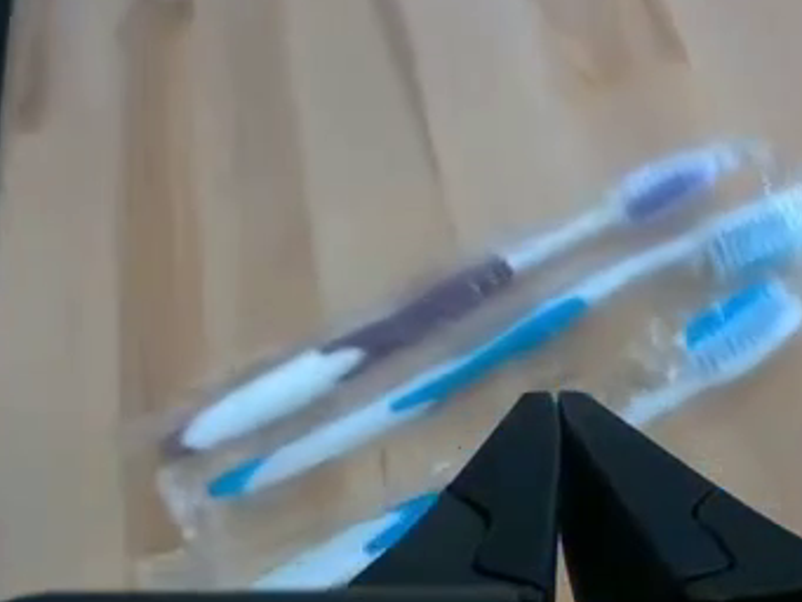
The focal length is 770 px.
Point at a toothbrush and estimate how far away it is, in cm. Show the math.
Pixel: (673, 179)
Opposite edges: (172, 442), (750, 141)
Size in the image = sqrt((750 - 172)**2 + (442 - 141)**2) = 652 px
True size ~ 19.2 cm
Depth = focal length * true size / size in the image = 770 * 19.2 / 652 = 22.7 cm
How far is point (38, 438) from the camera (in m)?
0.25
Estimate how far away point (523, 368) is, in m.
0.21
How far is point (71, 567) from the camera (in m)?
0.23
